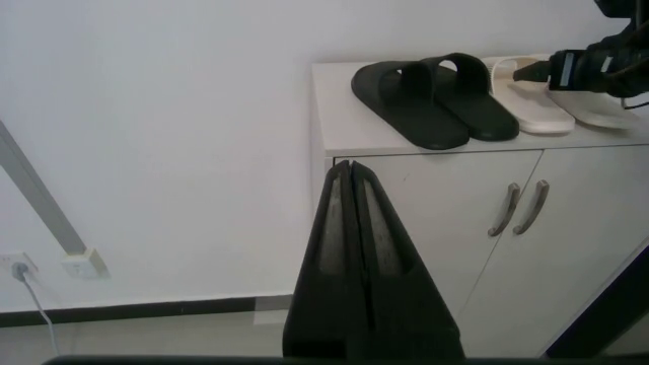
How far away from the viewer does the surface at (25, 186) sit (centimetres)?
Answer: Seen from the camera, the surface at (25, 186) lies at a depth of 54.2cm.
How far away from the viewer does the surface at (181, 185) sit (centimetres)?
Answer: Seen from the camera, the surface at (181, 185) lies at a depth of 58.4cm.
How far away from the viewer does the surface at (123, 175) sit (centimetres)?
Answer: Seen from the camera, the surface at (123, 175) lies at a depth of 56.1cm.
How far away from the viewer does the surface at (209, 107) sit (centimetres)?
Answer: Seen from the camera, the surface at (209, 107) lies at a depth of 50.4cm.
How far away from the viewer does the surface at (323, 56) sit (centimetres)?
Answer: Seen from the camera, the surface at (323, 56) lies at a depth of 47.6cm.
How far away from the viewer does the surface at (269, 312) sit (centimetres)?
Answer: Seen from the camera, the surface at (269, 312) lies at a depth of 83.2cm.
